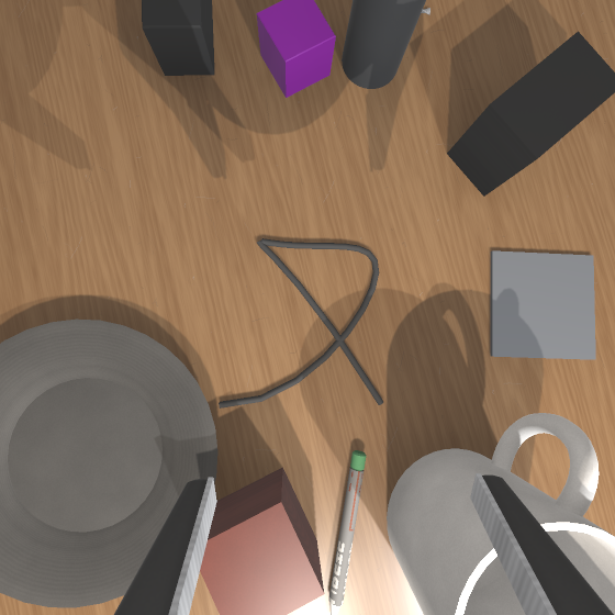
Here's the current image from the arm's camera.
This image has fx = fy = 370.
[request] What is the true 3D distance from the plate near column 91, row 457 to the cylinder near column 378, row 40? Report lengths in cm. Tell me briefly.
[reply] 28.4 centimeters or so.
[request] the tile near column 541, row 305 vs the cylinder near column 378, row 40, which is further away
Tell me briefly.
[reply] The tile is the more distant one.
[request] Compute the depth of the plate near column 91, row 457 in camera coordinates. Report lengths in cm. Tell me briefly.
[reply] Somewhere near 21.6 centimeters.
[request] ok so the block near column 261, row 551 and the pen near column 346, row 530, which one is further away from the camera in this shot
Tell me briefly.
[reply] The pen, by depth.
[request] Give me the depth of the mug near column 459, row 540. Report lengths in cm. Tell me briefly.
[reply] Estimated at 15.3 centimeters.
